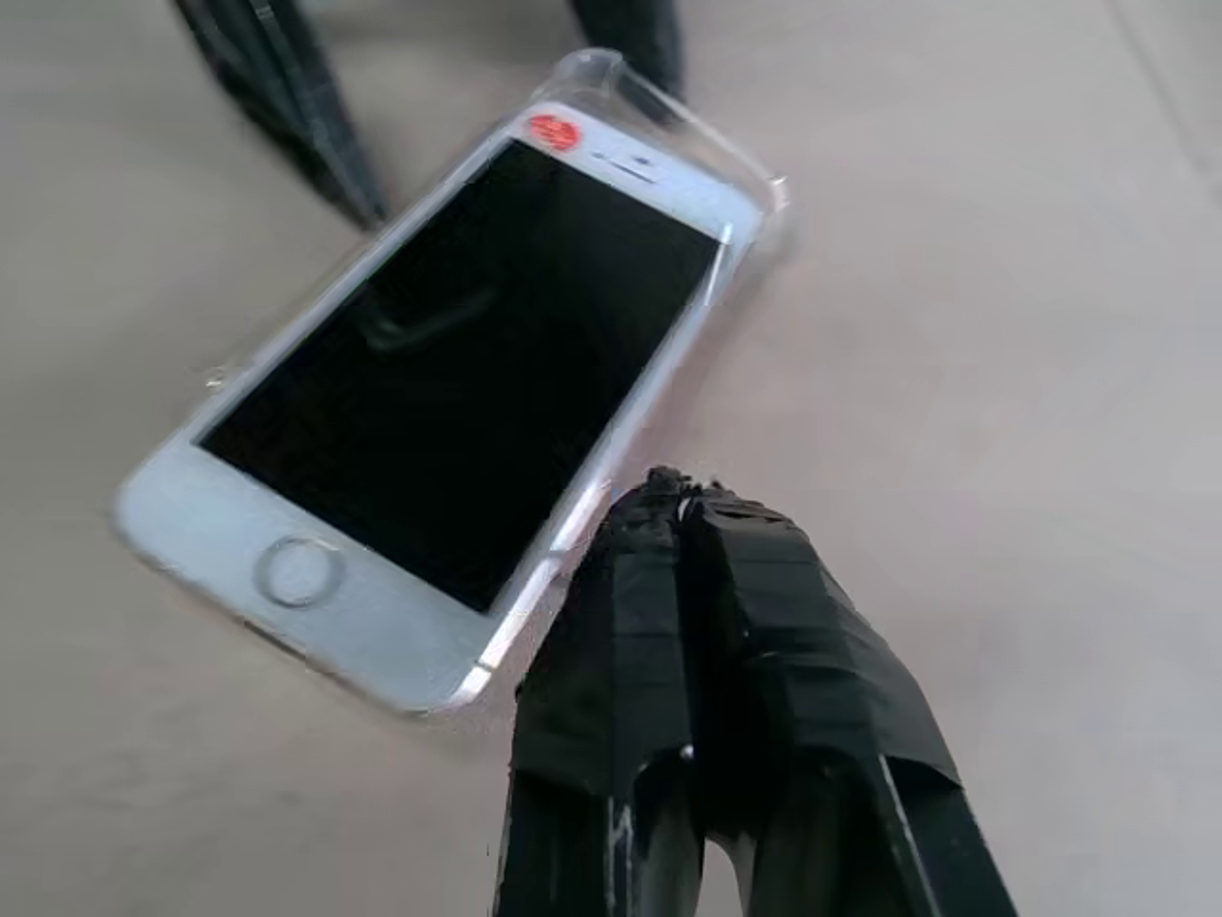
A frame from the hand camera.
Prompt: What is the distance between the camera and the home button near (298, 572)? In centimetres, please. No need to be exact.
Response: 11 cm

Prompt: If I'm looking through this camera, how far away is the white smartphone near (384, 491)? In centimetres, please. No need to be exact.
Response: 12 cm

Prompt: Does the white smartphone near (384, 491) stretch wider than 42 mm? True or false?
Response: true

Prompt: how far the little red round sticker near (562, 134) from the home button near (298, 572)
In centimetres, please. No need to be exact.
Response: 10 cm

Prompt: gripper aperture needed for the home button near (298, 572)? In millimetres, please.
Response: 13 mm

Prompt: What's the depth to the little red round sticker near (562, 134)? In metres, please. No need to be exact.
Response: 0.16 m

